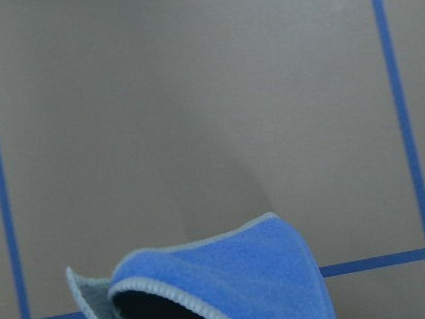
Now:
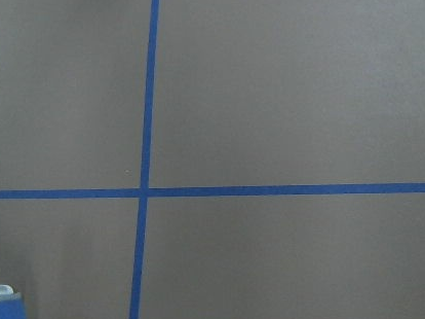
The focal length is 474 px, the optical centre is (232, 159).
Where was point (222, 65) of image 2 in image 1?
[83, 157]
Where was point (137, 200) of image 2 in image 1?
out of view
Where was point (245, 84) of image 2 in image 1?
[116, 178]
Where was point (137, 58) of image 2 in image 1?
out of view
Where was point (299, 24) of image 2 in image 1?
[163, 92]
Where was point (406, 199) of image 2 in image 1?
hidden
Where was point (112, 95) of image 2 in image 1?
out of view
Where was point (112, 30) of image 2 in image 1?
out of view
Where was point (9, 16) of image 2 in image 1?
out of view
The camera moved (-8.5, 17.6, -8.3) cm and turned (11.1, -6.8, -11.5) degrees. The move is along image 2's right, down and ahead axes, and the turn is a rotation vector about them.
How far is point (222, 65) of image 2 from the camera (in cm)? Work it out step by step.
Match in image 1: (83, 157)
Lens distortion: small
Corrected for the turn = (83, 157) rotated by (-11.1, 6.8, 11.5) degrees = (135, 224)
Shift in y = 224 - 65 = 159 px
Pixels from centre = 224 - 159 = 65 px
Depth = (focal length · move down - pixels from centre · move ahead) / shift = (474 · 17.6 - 65 · (-8.3)) / 159 = (8342.4 - (-539.5)) / 159 = 8881.9 / 159 = 55.9 cm
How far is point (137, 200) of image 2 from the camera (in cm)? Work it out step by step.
Match in image 1: out of view, so can't triangulate
Depth by eye ≈ 53.3 cm
